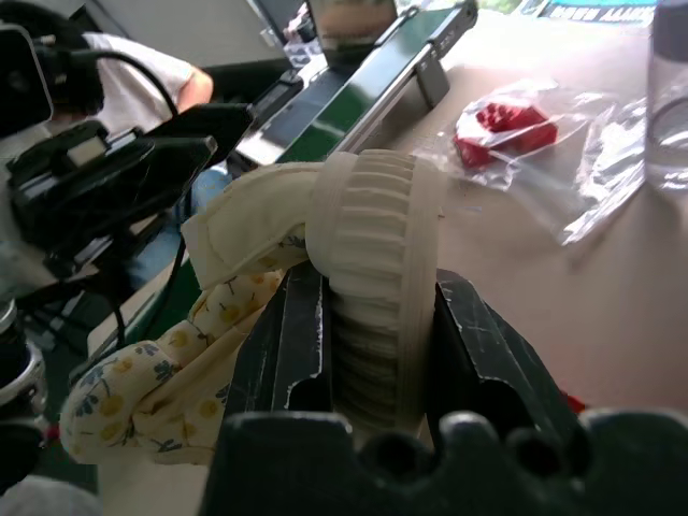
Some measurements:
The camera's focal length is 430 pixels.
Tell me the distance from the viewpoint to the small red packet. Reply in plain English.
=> The small red packet sits about 37.3 cm away.
